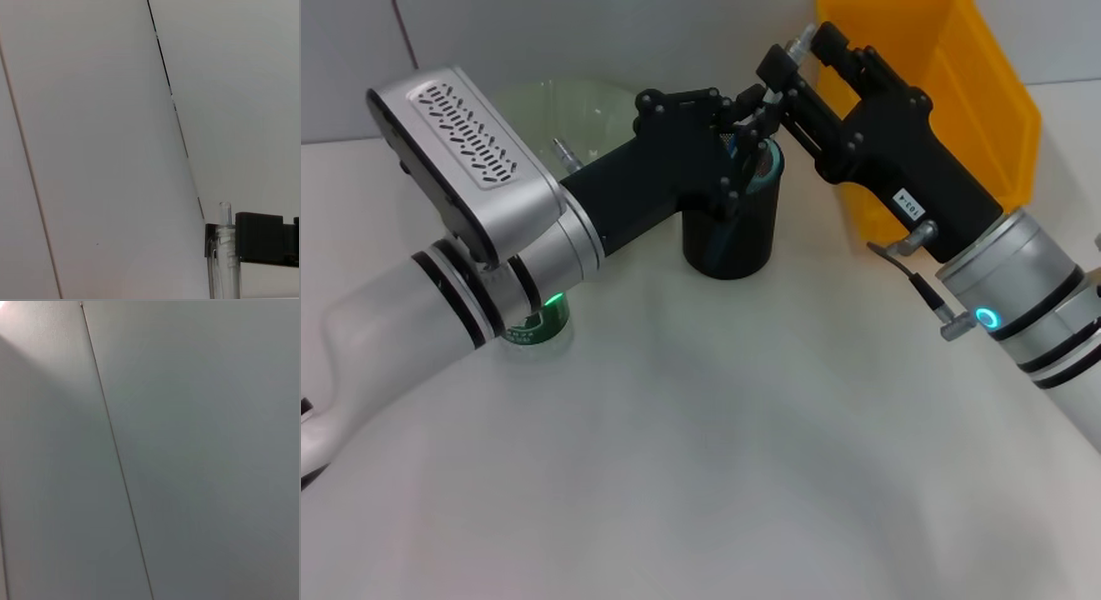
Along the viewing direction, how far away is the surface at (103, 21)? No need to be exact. ~61cm
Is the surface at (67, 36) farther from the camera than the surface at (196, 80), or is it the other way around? the surface at (196, 80)
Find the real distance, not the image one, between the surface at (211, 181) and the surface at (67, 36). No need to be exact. ~39cm
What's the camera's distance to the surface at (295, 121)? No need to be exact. ~66cm
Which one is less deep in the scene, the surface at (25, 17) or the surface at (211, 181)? the surface at (25, 17)
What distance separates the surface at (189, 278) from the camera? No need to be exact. ~66cm
